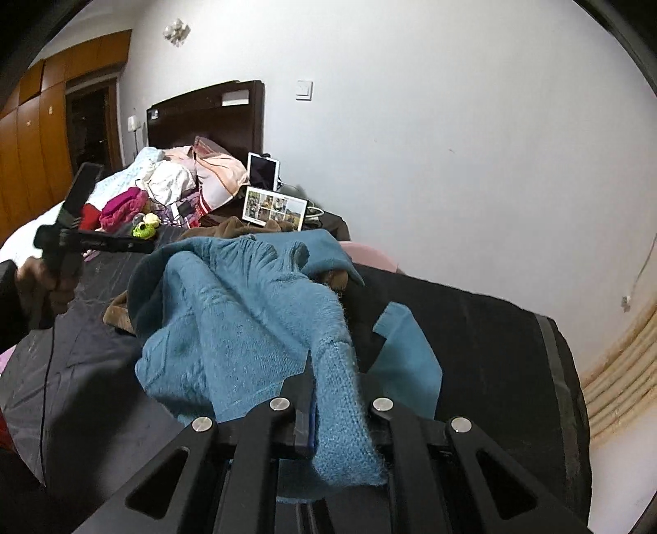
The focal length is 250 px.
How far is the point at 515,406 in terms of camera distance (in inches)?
10.71

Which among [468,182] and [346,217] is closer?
[468,182]

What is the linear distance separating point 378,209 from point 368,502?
93.1 centimetres

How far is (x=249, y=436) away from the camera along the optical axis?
0.060 m

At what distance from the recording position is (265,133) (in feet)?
3.241

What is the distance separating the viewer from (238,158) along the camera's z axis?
1.103m

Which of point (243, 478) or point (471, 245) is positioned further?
point (471, 245)

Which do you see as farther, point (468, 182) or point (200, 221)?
point (200, 221)

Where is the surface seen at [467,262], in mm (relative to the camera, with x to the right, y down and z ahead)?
(511, -91, 862)

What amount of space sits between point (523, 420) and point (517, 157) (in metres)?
0.743

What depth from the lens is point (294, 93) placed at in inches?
32.04

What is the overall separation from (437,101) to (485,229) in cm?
46.7

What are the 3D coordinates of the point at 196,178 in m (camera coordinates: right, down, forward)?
(-0.738, -0.583, 1.139)

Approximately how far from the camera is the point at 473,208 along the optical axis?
29.45 inches

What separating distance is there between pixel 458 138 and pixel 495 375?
71.3cm

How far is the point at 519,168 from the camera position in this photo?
580 millimetres

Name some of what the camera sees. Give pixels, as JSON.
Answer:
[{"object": "blue sweater", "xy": [246, 312]}]

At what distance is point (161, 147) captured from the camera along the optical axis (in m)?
1.315
